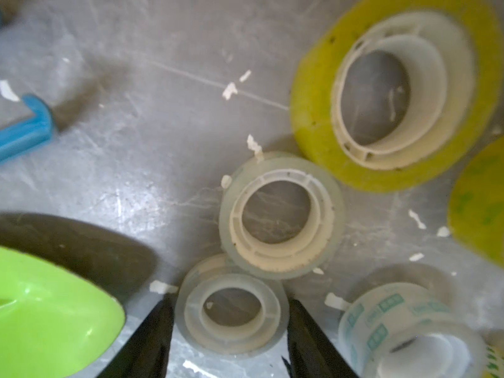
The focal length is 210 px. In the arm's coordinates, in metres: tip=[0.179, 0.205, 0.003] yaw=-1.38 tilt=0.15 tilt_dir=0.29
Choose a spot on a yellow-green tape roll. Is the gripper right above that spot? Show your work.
Yellow-green tape roll: pixel (472, 14)
Spot straight below the gripper: (226, 311)
Offset right in the picture ~ 0.058 m
Offset up in the picture ~ 0.100 m
Picture right, in the arm's axes = (cos(yaw), sin(yaw)) = (cos(-1.38), sin(-1.38)) = (0.190, -0.982)
Picture up, in the arm's axes = (-sin(yaw), cos(yaw)) = (0.982, 0.190)
Move = offset right * picture right + offset up * picture up = 0.058 * (0.190, -0.982) + 0.100 * (0.982, 0.190) = (0.109, -0.038) m
Goal = tip + move = (0.179, 0.205) + (0.109, -0.038) = (0.288, 0.167) m
Length of the move = sqrt(0.109**2 + (-0.038)**2) = 0.115 m
Lined up (within 0.02 m)? 0.115 >= 0.02, so no
